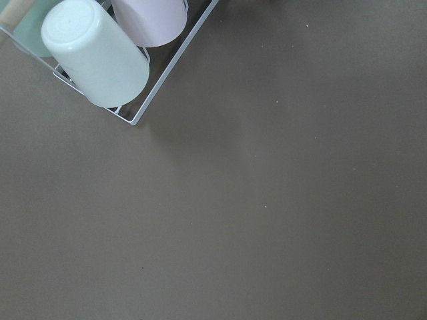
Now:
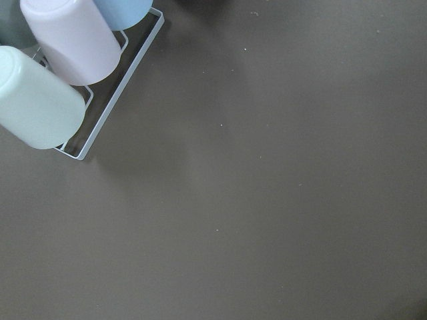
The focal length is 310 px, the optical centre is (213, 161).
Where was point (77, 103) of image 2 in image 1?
[143, 64]
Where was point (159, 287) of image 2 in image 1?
[202, 256]
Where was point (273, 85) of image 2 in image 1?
[334, 63]
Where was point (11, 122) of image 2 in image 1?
[83, 75]
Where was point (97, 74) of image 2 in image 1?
[164, 36]
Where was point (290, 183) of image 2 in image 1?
[343, 165]
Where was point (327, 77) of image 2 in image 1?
[392, 59]
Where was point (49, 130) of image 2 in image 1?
[116, 88]
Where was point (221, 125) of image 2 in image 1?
[276, 100]
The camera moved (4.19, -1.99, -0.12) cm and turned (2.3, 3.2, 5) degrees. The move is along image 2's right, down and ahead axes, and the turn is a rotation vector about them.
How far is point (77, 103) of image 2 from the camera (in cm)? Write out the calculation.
Same point in image 1: (143, 64)
Lens distortion: small
Without the rotation = (143, 64) rotated by (-2.3, -3.2, -5) degrees = (118, 83)
Shift in x = 118 - 77 = 41 px
Pixels from centre = 118 - 213 = -95 px
Depth = (focal length · move right - pixels from centre · move ahead) / shift = (310 · 4.19 - (-95) · (-0.12)) / 41 = (1298.9 - 11.4) / 41 = 1287.5 / 41 = 31.4 cm
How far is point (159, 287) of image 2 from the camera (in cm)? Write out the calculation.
Same point in image 1: (202, 256)
Lens distortion: small
Without the rotation = (202, 256) rotated by (-2.3, -3.2, -5) degrees = (193, 271)
Shift in x = 193 - 159 = 34 px
Pixels from centre = 193 - 213 = -20 px
Depth = (focal length · move right - pixels from centre · move ahead) / shift = (310 · 4.19 - (-20) · (-0.12)) / 34 = (1298.9 - 2.4) / 34 = 1296.5 / 34 = 38.1 cm
